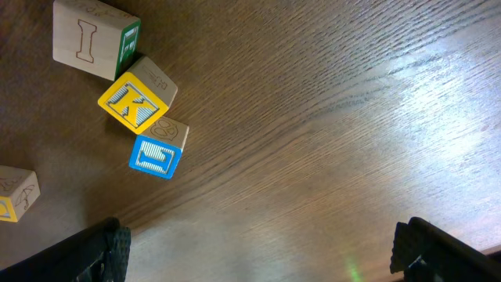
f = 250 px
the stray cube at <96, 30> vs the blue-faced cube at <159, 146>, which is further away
The more distant is the blue-faced cube.

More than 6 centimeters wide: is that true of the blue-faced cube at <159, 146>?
No

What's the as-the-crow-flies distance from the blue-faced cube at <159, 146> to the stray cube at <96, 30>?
I'd say 7.3 centimeters.

